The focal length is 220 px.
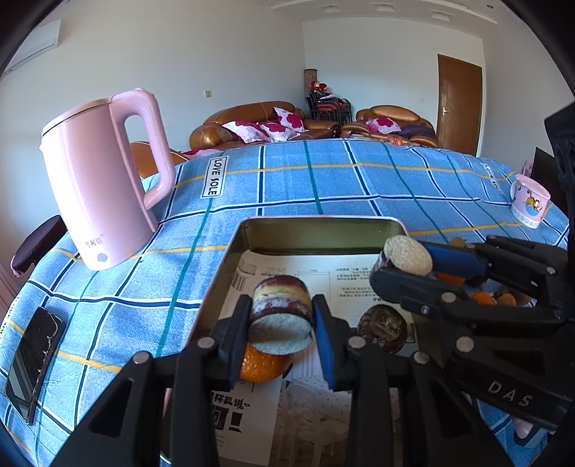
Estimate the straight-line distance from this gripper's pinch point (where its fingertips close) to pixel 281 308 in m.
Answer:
0.035

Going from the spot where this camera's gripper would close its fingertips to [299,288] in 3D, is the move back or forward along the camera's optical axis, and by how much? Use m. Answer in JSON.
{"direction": "back", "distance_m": 0.022}

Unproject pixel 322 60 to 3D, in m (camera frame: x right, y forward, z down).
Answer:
(0.800, 3.031, -3.538)

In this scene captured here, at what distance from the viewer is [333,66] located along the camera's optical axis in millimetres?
3031

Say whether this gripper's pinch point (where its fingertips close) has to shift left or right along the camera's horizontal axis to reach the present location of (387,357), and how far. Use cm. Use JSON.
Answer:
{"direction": "right", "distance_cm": 4.2}

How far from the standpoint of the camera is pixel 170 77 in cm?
157.9

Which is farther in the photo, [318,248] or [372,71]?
[372,71]

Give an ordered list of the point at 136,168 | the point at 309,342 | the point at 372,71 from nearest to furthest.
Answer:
1. the point at 309,342
2. the point at 136,168
3. the point at 372,71

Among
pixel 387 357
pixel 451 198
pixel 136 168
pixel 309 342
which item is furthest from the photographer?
pixel 451 198

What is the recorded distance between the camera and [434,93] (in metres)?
2.397

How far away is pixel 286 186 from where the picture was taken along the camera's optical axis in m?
0.314

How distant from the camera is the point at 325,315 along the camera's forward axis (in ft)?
0.310

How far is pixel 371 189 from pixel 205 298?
0.274 m

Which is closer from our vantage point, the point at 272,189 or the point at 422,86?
the point at 272,189

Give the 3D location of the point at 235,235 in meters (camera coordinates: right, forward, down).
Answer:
(-0.038, 0.182, -0.009)

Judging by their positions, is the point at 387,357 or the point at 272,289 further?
the point at 272,289

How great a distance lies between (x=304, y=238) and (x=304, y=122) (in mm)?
3417

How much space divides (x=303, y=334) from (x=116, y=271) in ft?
0.821

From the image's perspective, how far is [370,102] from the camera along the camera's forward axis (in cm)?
312.1

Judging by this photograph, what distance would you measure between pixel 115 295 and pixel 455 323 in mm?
275

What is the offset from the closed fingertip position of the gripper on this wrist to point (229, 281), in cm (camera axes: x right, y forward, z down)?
(-4.2, 4.6, -0.5)

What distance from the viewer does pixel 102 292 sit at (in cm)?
18.9

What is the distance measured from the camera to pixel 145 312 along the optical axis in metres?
0.172

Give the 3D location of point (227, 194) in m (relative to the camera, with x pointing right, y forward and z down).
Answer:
(-0.079, 0.313, -0.076)

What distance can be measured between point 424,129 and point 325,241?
361.8cm

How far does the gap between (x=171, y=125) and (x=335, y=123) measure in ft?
7.854

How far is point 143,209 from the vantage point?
259 millimetres
